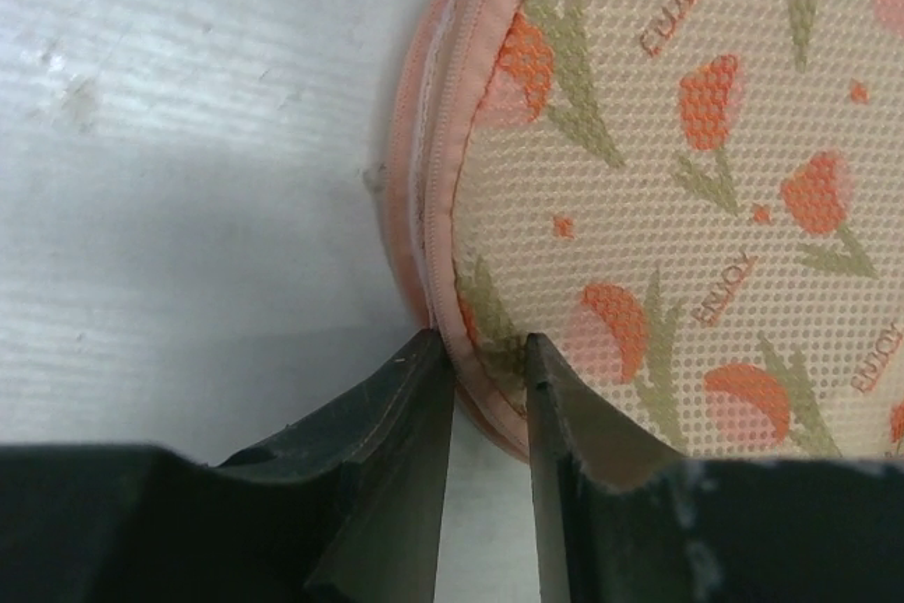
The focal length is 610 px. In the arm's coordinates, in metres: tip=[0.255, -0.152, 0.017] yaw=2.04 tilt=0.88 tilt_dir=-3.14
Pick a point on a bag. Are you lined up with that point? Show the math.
Bag: at (716, 169)
Going straight down, the gripper lands at: (484, 343)
Error right in the image ≈ 0.052 m
Error up in the image ≈ 0.042 m
Image right, in the arm's axes = (cos(yaw), sin(yaw)) = (cos(2.04), sin(2.04)) = (-0.452, 0.892)
Image up, in the arm's axes = (-sin(yaw), cos(yaw)) = (-0.892, -0.452)
Move = error right × image right + error up × image up = 0.052 × (-0.452, 0.892) + 0.042 × (-0.892, -0.452) = (-0.061, 0.027) m
New position = tip + move = (0.255, -0.152) + (-0.061, 0.027) = (0.194, -0.125) m
Distance to move = √((-0.061)² + 0.027²) = 0.067 m
Lined up (within 0.02 m)? 0.067 ≥ 0.02, so no
